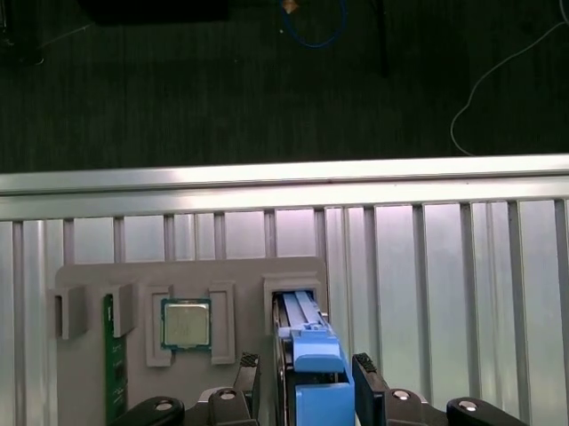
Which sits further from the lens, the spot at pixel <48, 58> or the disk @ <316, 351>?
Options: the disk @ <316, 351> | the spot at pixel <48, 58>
the spot at pixel <48, 58>

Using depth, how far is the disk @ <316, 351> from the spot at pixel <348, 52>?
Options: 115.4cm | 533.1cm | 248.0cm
115.4cm

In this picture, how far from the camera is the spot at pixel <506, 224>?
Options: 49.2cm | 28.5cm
28.5cm

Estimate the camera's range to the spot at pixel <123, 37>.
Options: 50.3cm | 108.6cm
108.6cm

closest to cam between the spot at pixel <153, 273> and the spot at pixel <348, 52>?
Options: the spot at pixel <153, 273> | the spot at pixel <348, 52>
the spot at pixel <153, 273>

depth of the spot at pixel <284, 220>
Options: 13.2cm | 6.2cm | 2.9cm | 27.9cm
27.9cm

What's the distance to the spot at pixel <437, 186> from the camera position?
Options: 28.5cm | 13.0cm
28.5cm

